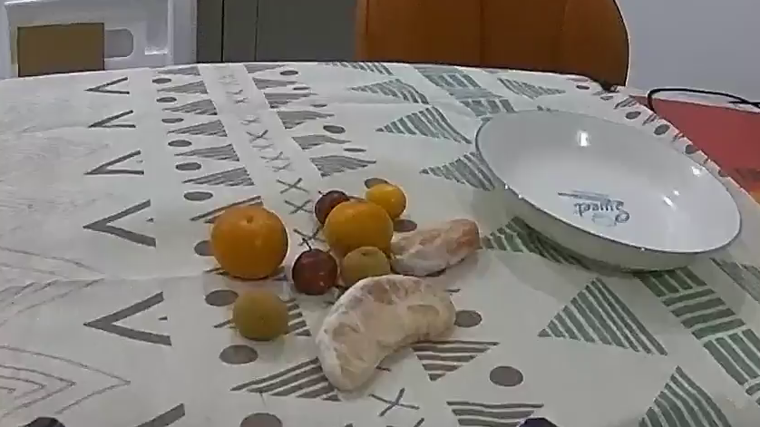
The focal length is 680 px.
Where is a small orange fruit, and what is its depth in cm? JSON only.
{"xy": [248, 241], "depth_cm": 36.2}
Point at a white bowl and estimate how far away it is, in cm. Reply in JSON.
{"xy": [616, 196], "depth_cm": 48.3}
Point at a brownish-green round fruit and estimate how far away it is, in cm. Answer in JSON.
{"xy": [258, 315], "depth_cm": 33.2}
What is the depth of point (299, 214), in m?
0.43
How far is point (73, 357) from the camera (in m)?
0.31
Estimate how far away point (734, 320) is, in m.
0.37
